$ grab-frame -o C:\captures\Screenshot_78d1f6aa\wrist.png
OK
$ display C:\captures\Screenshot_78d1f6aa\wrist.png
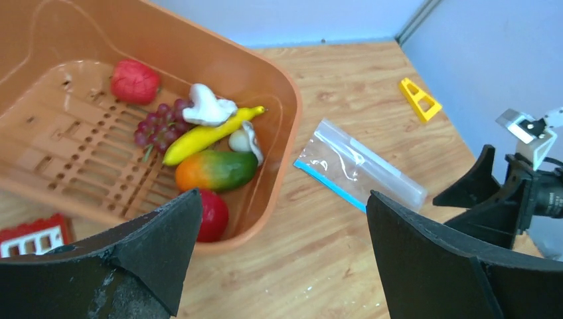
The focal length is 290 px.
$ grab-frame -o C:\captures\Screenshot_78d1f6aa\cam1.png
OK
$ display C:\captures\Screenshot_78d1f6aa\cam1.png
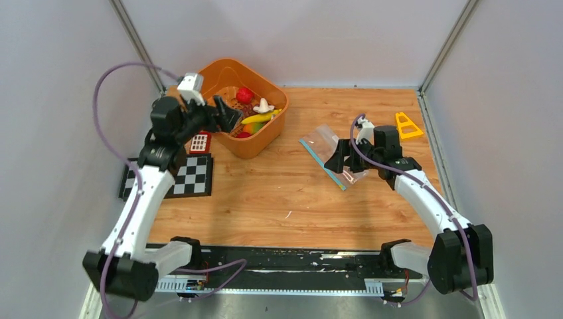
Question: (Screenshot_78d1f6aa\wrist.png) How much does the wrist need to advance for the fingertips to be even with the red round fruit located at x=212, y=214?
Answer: 0.090 m

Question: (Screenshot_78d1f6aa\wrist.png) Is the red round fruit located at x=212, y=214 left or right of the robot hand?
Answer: Left

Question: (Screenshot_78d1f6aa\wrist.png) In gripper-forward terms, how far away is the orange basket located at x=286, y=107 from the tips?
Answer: 0.236 m

